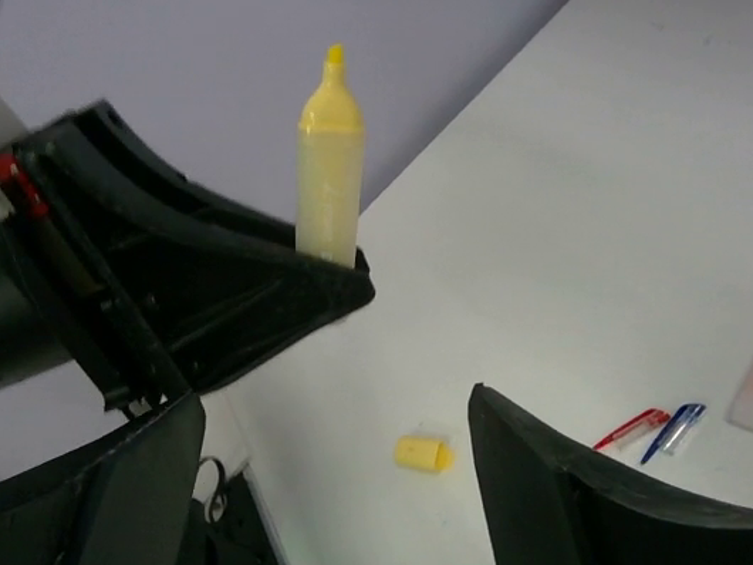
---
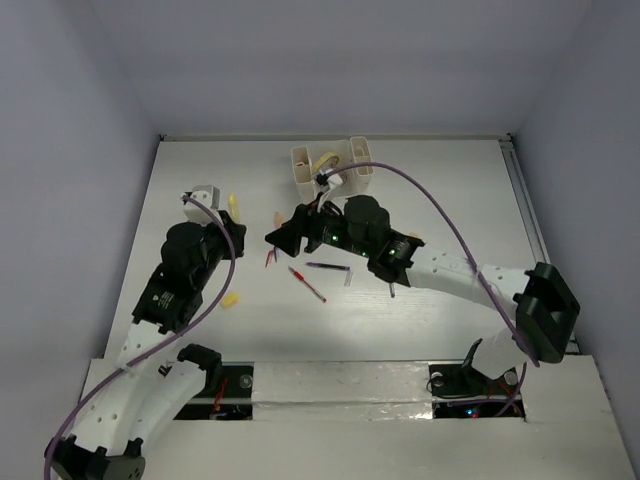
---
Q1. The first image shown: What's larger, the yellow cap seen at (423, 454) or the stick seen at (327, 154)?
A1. The stick, I'd say.

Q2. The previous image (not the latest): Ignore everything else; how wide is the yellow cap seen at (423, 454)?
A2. 2.6 cm

